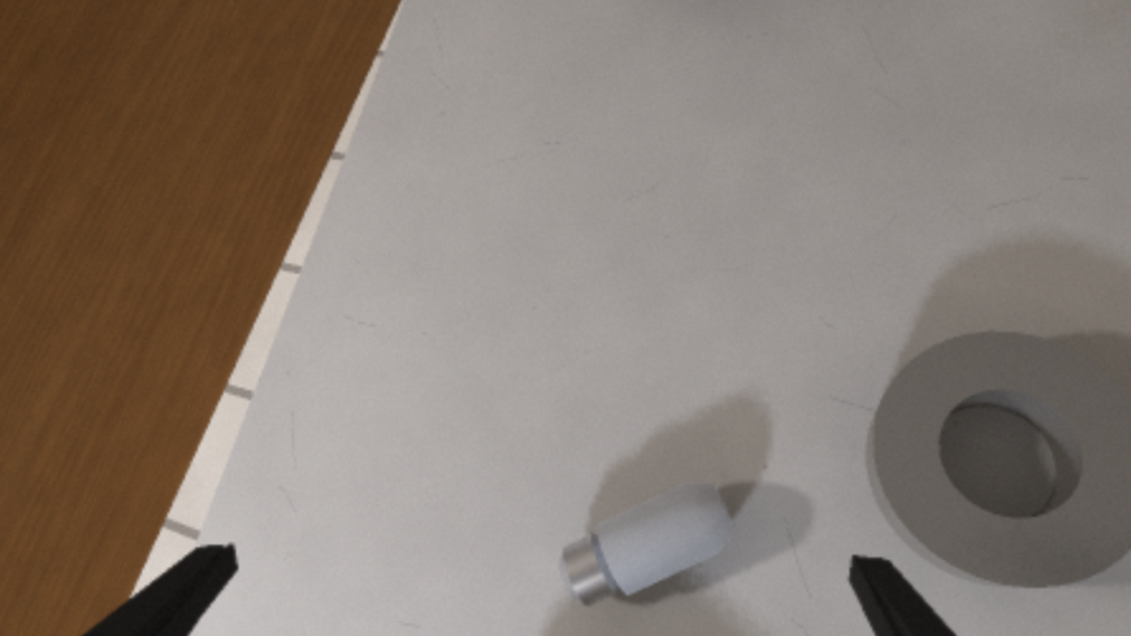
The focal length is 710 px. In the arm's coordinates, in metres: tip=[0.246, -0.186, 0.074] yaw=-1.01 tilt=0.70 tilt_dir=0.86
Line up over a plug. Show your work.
Plug: pixel (647, 543)
Spot straight below the gripper: (635, 571)
Offset right in the picture ≈ 0.003 m
Offset up in the picture ≈ 0.007 m
Picture right, in the arm's axes = (cos(yaw), sin(yaw)) = (cos(-1.01), sin(-1.01)) = (0.532, -0.847)
Picture up, in the arm's axes = (-sin(yaw), cos(yaw)) = (0.847, 0.532)
Move = offset right × picture right + offset up × picture up = 0.003 × (0.532, -0.847) + 0.007 × (0.847, 0.532) = (0.008, 0.001) m
New position = tip + move = (0.246, -0.186) + (0.008, 0.001) = (0.254, -0.185) m
Length of the move = √(0.008² + 0.001²) = 0.008 m
Lined up before moving (within 0.02 m)? 0.008 < 0.02, so yes
